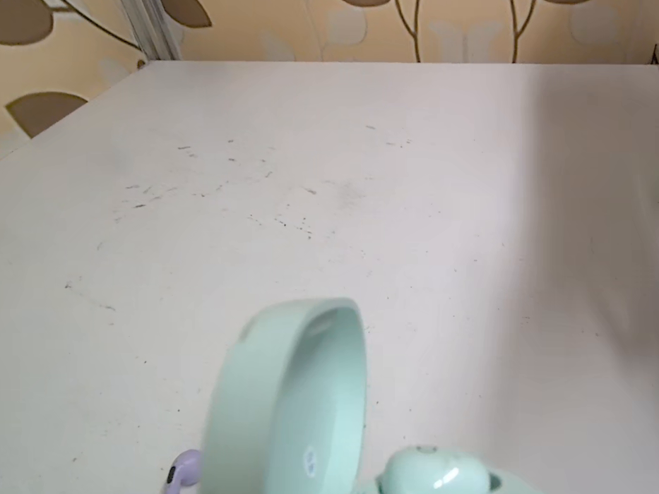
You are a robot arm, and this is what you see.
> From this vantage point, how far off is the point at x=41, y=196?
0.538m
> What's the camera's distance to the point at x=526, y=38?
0.616m
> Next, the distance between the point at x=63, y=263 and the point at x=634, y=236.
0.448m
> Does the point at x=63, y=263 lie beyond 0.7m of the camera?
no
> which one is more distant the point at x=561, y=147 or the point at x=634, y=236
the point at x=561, y=147
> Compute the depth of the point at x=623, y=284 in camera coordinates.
0.281m
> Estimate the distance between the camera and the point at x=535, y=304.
0.288m
